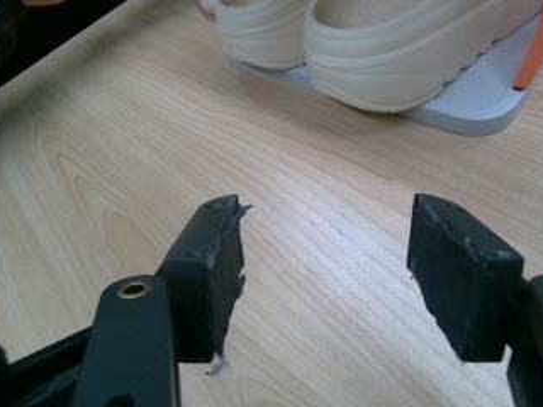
From the camera, how far is the surface at (x=363, y=85) (mm)? Digits only.

196

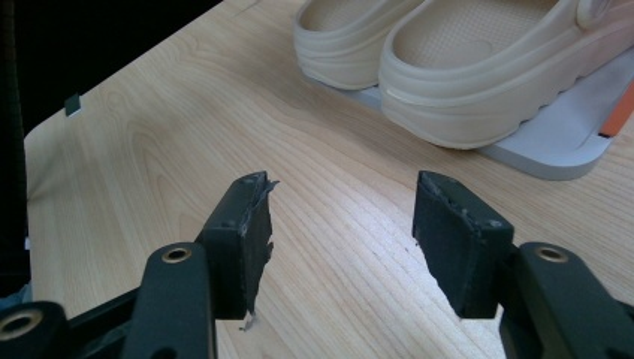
From the camera, how far is the surface at (x=292, y=192) (mm)? Digits only.

229

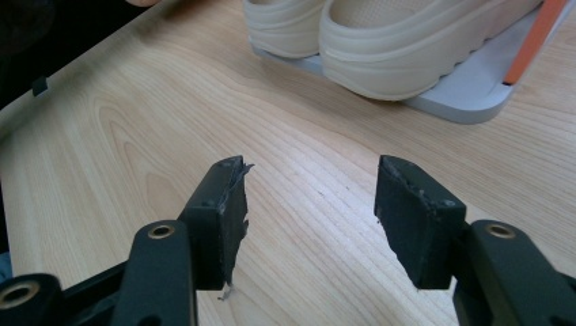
From the camera, how far is the surface at (x=114, y=56) (mm)? Digits only.

405

